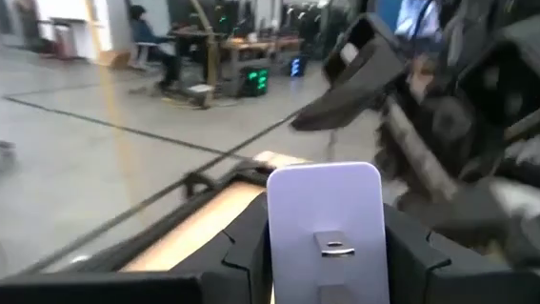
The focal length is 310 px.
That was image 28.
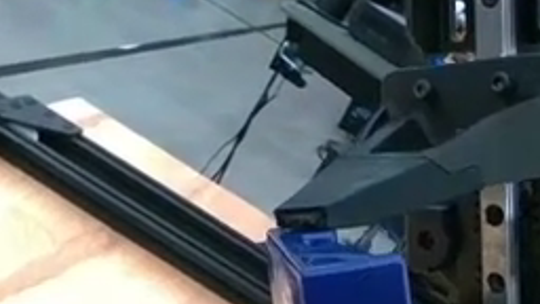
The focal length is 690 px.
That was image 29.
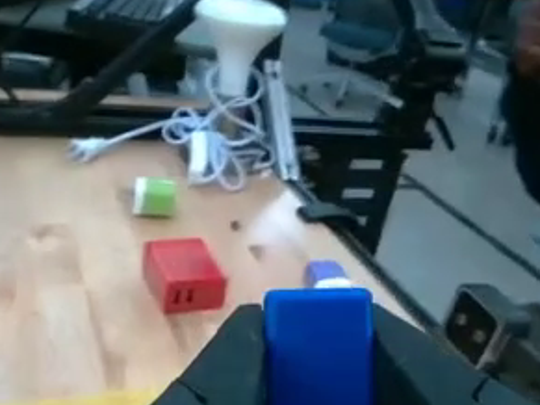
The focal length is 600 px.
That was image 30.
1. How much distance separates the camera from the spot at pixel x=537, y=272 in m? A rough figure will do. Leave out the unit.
2.5
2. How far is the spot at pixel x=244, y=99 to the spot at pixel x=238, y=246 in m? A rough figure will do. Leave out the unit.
0.2
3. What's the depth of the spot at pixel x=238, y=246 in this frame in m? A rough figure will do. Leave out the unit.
0.5
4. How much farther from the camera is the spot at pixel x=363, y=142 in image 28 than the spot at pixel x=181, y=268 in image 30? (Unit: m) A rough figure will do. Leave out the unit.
3.1
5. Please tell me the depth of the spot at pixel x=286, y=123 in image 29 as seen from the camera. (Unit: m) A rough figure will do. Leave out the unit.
3.9
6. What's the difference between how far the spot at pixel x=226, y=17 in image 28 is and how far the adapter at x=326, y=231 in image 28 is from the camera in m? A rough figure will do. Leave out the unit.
4.5
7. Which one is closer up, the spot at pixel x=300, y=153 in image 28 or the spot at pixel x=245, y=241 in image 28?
spot at pixel x=245, y=241 in image 28
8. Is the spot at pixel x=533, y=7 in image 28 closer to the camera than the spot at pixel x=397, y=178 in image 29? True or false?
False
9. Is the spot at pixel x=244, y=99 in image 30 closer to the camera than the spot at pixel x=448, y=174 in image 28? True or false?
False
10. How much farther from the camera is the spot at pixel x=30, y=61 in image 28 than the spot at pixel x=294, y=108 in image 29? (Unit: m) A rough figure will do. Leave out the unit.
1.3
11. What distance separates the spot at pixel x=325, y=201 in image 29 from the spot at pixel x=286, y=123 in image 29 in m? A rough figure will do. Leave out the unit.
3.7
